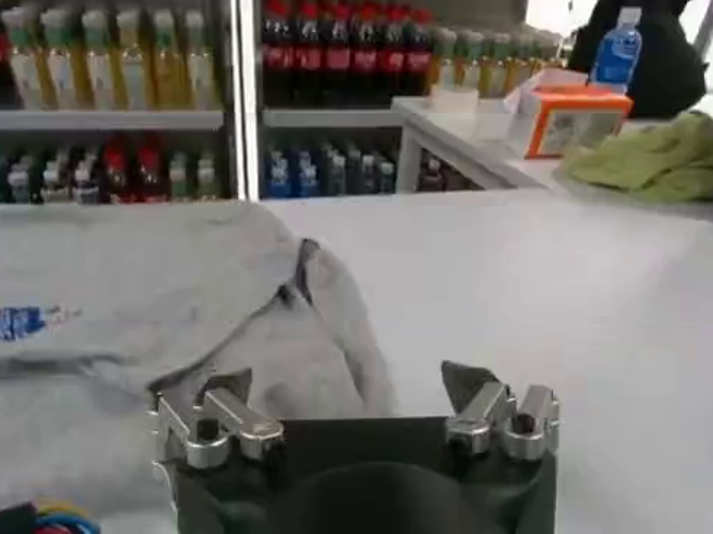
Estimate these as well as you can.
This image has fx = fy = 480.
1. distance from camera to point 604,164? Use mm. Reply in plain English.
The distance between the lens and point 604,164 is 617 mm.
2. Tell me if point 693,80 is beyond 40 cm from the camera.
yes
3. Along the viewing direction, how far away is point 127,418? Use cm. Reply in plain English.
Seen from the camera, point 127,418 lies at a depth of 23.1 cm.
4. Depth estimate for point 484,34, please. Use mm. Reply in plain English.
Relative to the camera, point 484,34 sits at a depth of 1255 mm.
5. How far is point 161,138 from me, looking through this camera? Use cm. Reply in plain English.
Point 161,138 sits 129.3 cm from the camera.
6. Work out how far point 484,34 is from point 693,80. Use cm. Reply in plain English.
Measured in 3D, the distance from point 484,34 to point 693,80 is 48.5 cm.
